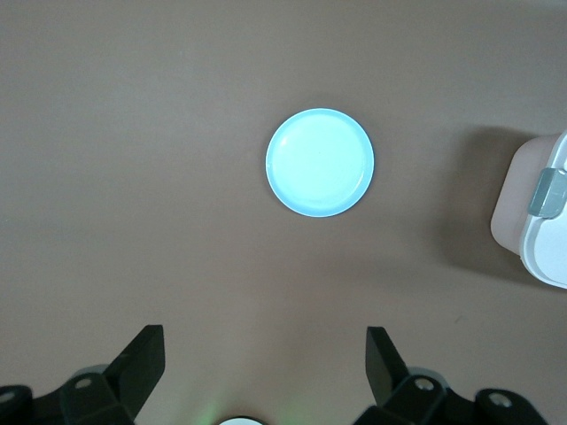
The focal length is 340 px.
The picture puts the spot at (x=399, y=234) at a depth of 62.2 cm.
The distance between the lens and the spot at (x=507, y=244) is 55.4 cm.
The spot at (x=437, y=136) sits 59.2 cm from the camera.
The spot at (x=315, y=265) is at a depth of 63.8 cm.
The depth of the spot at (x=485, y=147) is 59.1 cm.
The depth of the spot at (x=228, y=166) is 61.6 cm.
